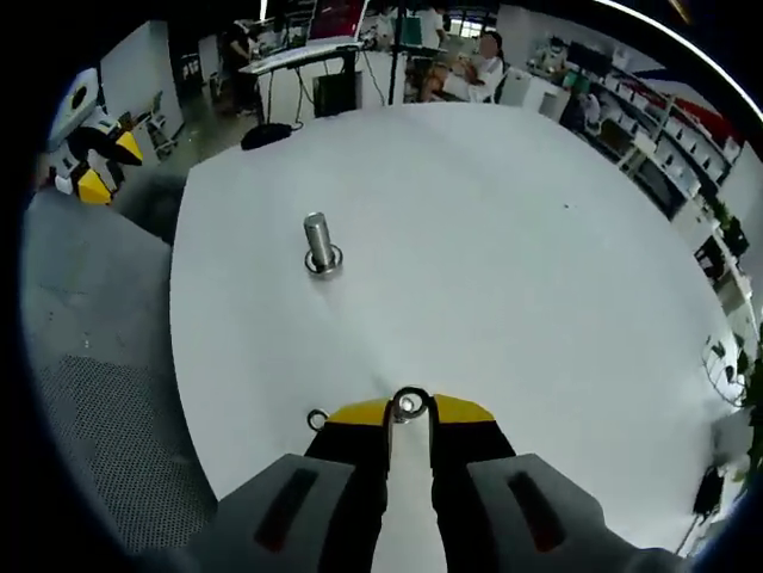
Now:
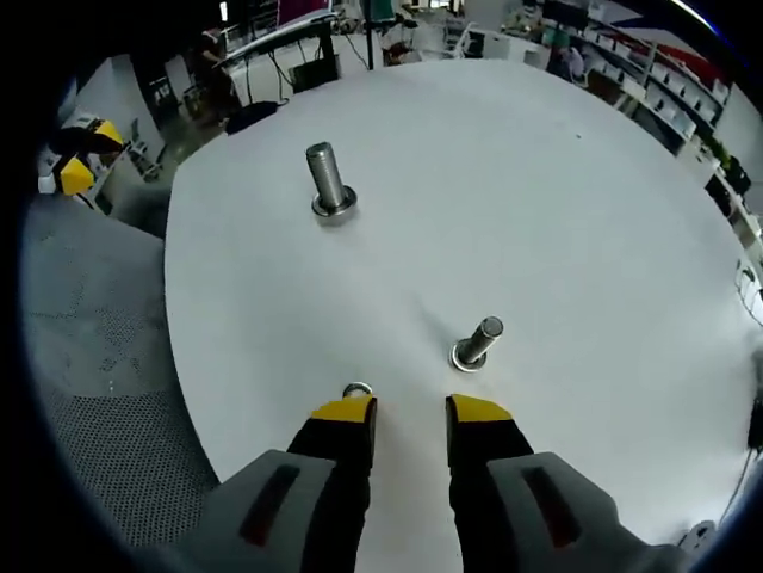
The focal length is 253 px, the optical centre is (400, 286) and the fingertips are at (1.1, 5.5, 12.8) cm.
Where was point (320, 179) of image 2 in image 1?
[313, 242]
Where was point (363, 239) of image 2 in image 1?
[345, 297]
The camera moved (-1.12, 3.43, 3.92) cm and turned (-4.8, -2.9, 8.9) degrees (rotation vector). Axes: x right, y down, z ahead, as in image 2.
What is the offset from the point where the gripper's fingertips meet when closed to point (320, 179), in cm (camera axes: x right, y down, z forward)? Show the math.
In image 1: (313, 242)
Lens distortion: too large to triangulate
Depth by eye ≈ 16.3 cm
Right of the camera ≈ -5.7 cm
Down from the camera ≈ -7.6 cm
Offset = (right, down, depth) - fingertips = (-5.7, -7.6, 16.3) - (1.1, 5.5, 12.8) = (-6.8, -13.1, 3.5) cm
Would closing now pinch that exact spot? no
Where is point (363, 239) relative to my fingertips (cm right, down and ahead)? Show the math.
In image 1: (345, 297)
Lens distortion: small
With the camera's turn undone = (345, 297) rotated by (4.8, 2.9, -8.9) degrees = (359, 283)
Shift in y = 283 - 239 = 44 px
Pixels from centre = 283 - 286 = -3 px
Depth = (focal length × move down - pixels from centre × move ahead) / shift = (253 × 3.43 - (-3) × 3.92) / 44 = (867.79 - (-11.76)) / 44 = 879.55 / 44 = 20.0 cm
Right of the camera = (x - centre x) × depth / focal length = (363 - 400) × 20.0 / 253 = -2.9 cm
Down from the camera = (y - centre y) × depth / focal length = (239 - 286) × 20.0 / 253 = -3.7 cm
Offset = (right, down, depth) - fingertips = (-2.9, -3.7, 20.0) - (1.1, 5.5, 12.8) = (-4.0, -9.2, 7.2) cm
Would closing now pinch that exact spot? no
